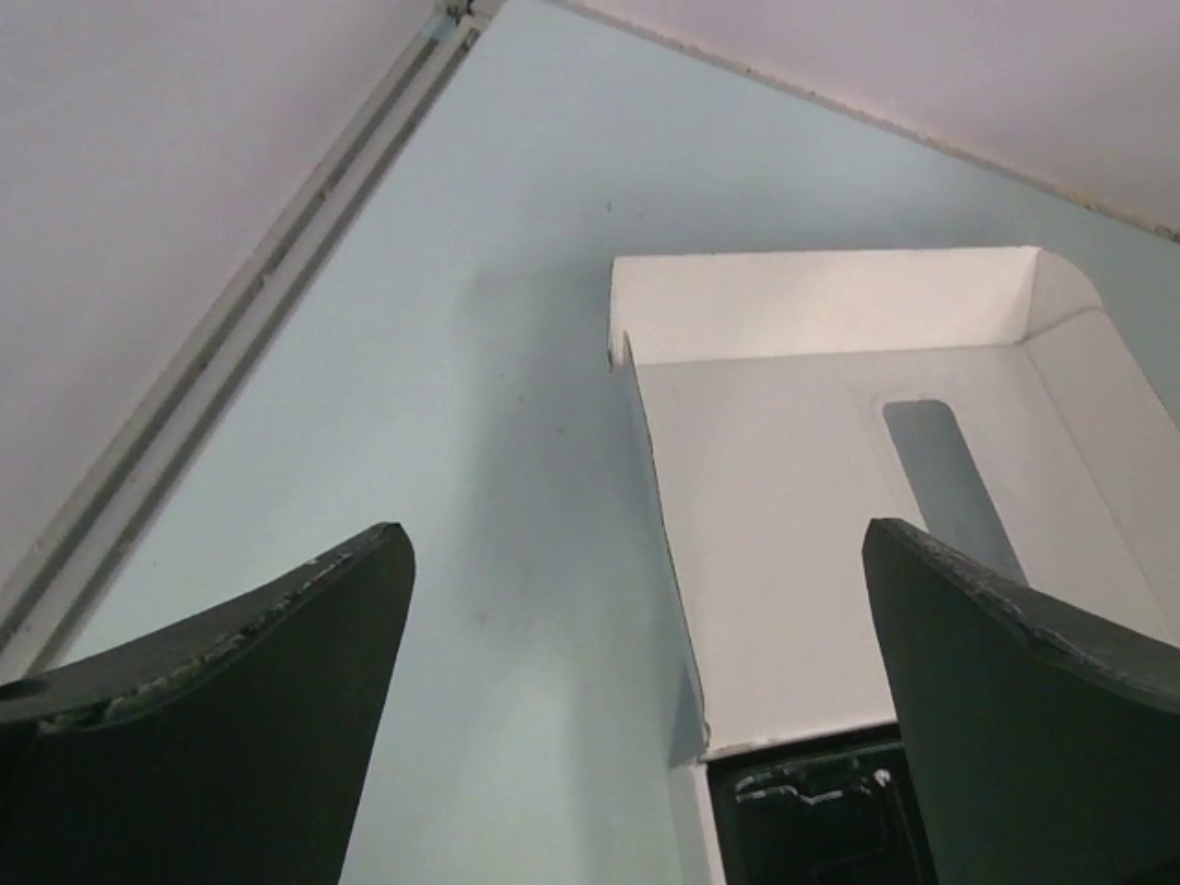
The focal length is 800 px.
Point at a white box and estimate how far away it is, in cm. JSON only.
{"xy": [815, 461], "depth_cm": 42.6}
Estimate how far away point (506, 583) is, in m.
0.41
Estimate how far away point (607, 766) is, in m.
0.38
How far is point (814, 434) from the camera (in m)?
0.44
